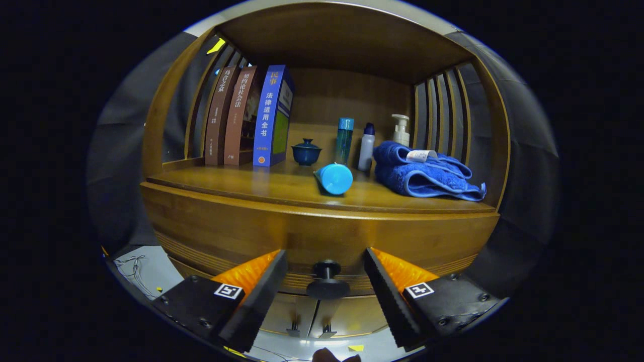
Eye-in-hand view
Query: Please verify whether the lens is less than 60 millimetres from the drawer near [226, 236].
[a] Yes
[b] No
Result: [b]
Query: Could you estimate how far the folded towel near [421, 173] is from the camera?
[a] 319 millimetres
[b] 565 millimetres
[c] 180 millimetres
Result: [c]
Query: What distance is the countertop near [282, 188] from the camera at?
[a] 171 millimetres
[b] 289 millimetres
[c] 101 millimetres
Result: [a]
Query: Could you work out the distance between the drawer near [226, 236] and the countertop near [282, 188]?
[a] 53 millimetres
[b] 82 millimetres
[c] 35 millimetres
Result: [b]
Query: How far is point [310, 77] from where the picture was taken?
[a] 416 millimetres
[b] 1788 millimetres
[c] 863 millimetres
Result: [a]
